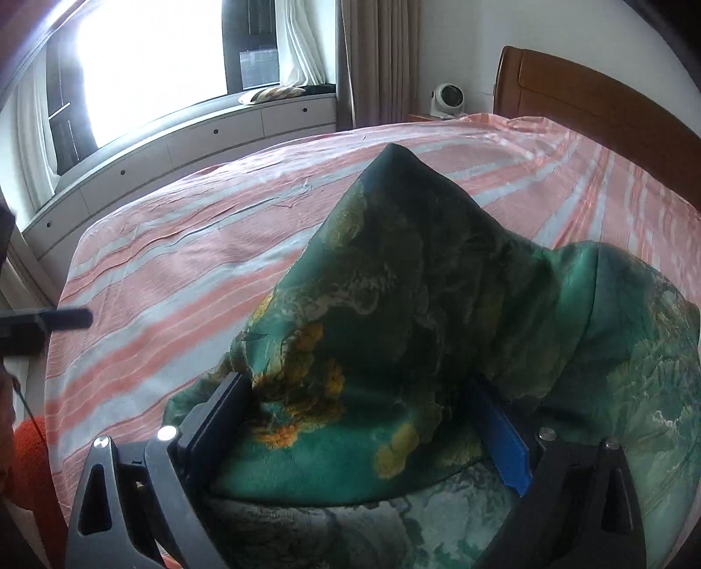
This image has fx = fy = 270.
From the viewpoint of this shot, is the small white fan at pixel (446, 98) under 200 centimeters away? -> Yes
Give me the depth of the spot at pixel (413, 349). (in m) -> Close to 0.114 meters.
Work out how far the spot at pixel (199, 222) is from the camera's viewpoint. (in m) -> That's 0.310 meters.
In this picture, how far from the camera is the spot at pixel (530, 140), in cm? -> It's 74.3 centimeters away.
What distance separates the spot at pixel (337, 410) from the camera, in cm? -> About 10.3 centimeters.
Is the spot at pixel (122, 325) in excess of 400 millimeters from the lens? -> No
